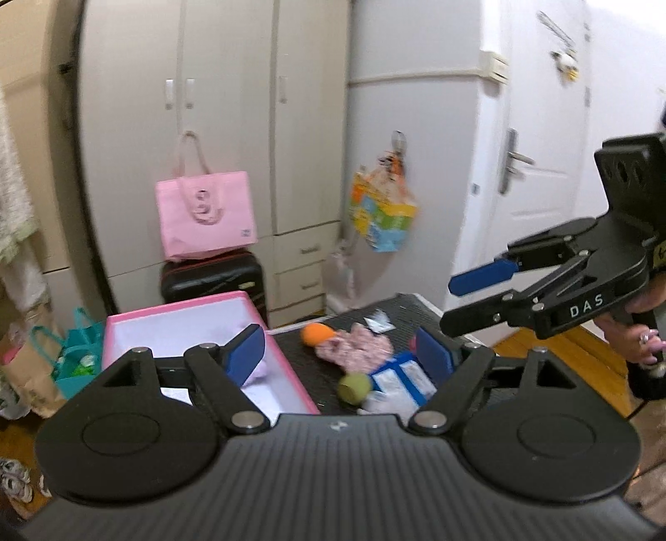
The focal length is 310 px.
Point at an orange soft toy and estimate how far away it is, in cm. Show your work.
Position in the image: (318, 334)
Edges: (302, 340), (329, 326)
Size in pixels = √((329 − 302)² + (340 − 326)²) = 30 px
Actual size ≈ 4.8 cm
Distance from the camera = focal length × actual size ÷ size in pixels = 310 × 4.8 ÷ 30 = 49.6 cm
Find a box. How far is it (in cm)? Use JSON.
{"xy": [175, 316], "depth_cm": 38.7}
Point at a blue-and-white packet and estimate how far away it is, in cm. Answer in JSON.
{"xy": [399, 383], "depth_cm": 40.8}
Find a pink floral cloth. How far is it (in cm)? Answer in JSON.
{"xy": [360, 348], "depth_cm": 45.0}
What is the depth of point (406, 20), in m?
0.865
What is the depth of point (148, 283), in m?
1.004
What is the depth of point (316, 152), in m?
1.252
